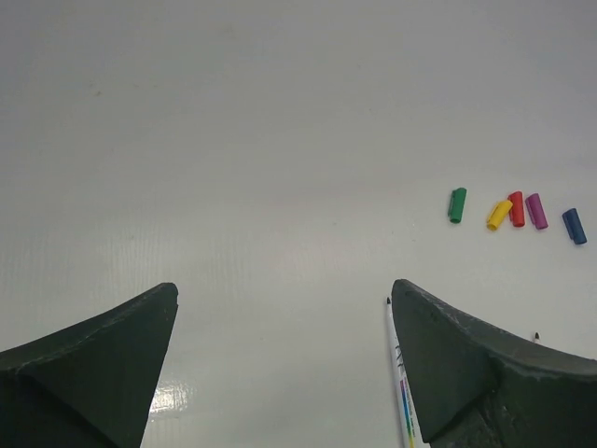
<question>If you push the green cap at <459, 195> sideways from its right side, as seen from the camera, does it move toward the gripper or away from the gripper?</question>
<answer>toward the gripper</answer>
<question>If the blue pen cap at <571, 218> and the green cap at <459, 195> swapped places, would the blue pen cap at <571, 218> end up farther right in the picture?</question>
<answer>no</answer>
